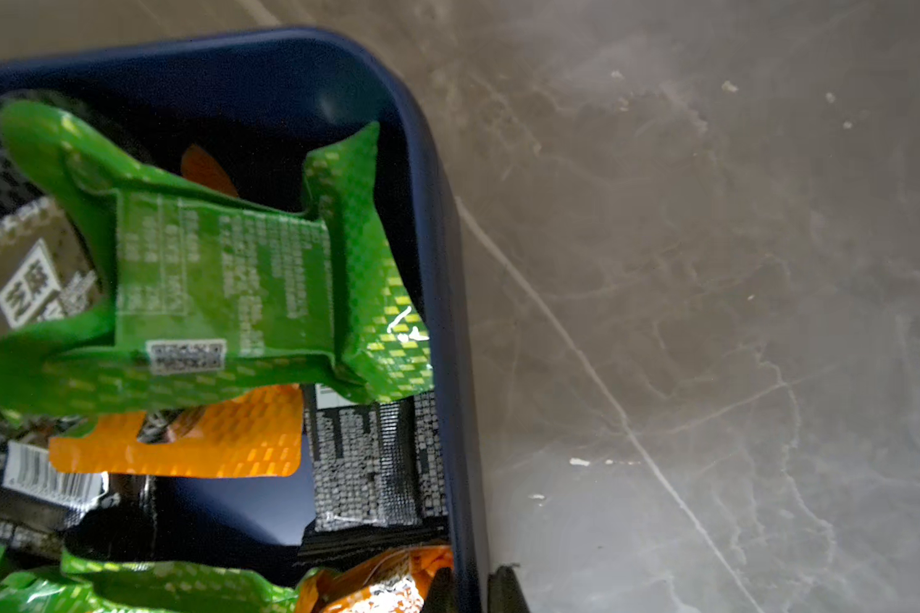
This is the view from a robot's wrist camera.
[request] Are both of these false from the camera's view: 'the QR code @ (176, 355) is right of the gripper' and 'the gripper is left of the QR code'?
[reply] yes
[request] As the camera sees it, are both 'the gripper isn't right of the green packet @ (250, 296)' and 'the green packet @ (250, 296) isn't left of the gripper' true?
[reply] no
